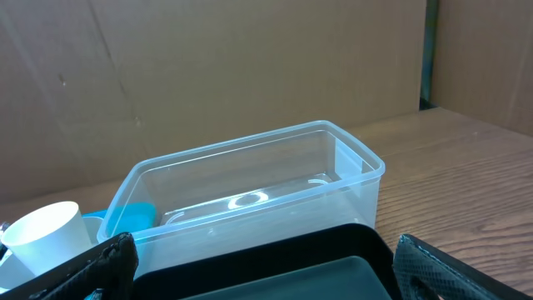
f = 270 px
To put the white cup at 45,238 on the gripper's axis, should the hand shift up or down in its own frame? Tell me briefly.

Go down.

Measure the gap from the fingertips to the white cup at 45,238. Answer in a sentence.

Measured at the fingertips, my distance to the white cup at 45,238 is 12.4 in.

